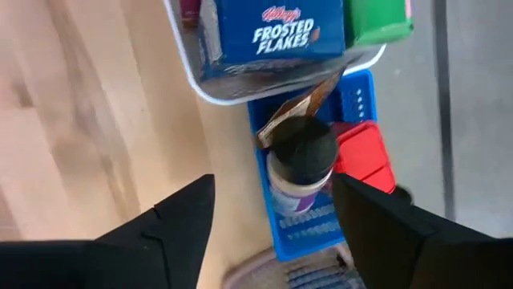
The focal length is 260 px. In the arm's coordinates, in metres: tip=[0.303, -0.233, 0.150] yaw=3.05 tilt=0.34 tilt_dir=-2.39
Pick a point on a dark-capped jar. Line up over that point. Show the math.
Dark-capped jar: at (298, 160)
Going straight down, the gripper lands at: (230, 144)
Error right in the image ~ 0.027 m
Error up in the image ~ 0.001 m
Image right, in the arm's axes = (cos(yaw), sin(yaw)) = (cos(3.05), sin(3.05)) = (-0.996, 0.091)
Image up, in the arm's axes = (-sin(yaw), cos(yaw)) = (-0.091, -0.996)
Move = error right * image right + error up * image up = 0.027 * (-0.996, 0.091) + 0.001 * (-0.091, -0.996) = (-0.027, 0.001) m
Target = tip + move = (0.303, -0.233) + (-0.027, 0.001) = (0.276, -0.232) m
Length of the move = sqrt((-0.027)**2 + 0.001**2) = 0.027 m
Lined up before the move (within 0.02 m)? 0.027 >= 0.02, so no
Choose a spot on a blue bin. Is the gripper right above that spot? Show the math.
Blue bin: at (352, 112)
Going straight down, the gripper lands at: (230, 144)
Error right in the image ~ 0.116 m
Error up in the image ~ 0.032 m
Image right, in the arm's axes = (cos(yaw), sin(yaw)) = (cos(3.05), sin(3.05)) = (-0.996, 0.091)
Image up, in the arm's axes = (-sin(yaw), cos(yaw)) = (-0.091, -0.996)
Move = error right * image right + error up * image up = 0.116 * (-0.996, 0.091) + 0.032 * (-0.091, -0.996) = (-0.118, -0.021) m
Target = tip + move = (0.303, -0.233) + (-0.118, -0.021) = (0.185, -0.254) m
Length of the move = sqrt((-0.118)**2 + (-0.021)**2) = 0.120 m
Lined up (within 0.02 m)? 0.120 >= 0.02, so no
